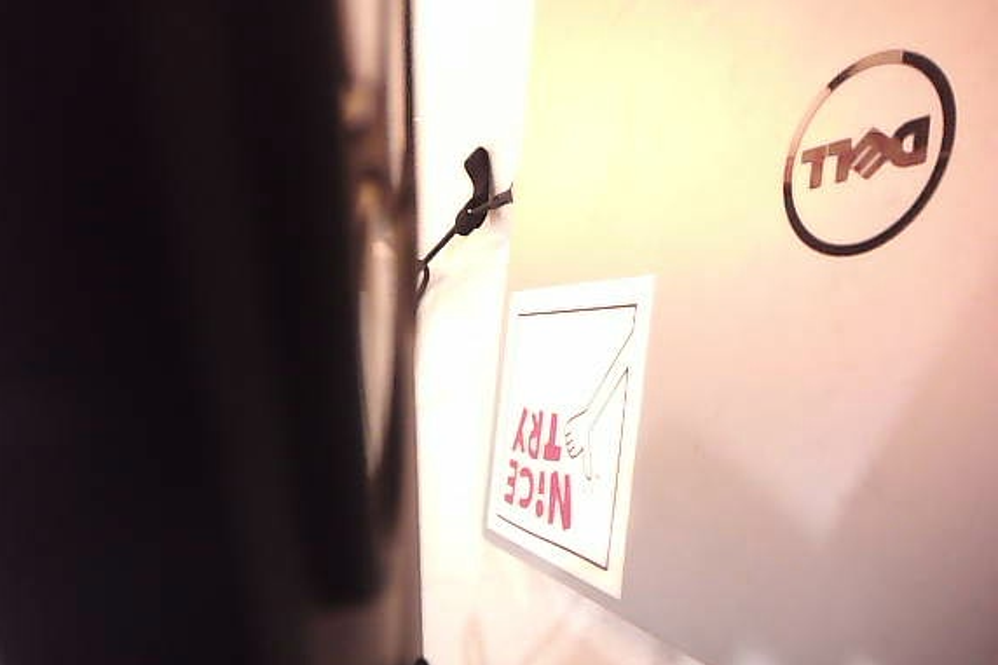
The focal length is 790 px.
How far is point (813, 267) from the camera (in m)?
0.17
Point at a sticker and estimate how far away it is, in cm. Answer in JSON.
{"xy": [576, 337], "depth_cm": 25.6}
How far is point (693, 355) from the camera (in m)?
0.20
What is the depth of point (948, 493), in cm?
13.7
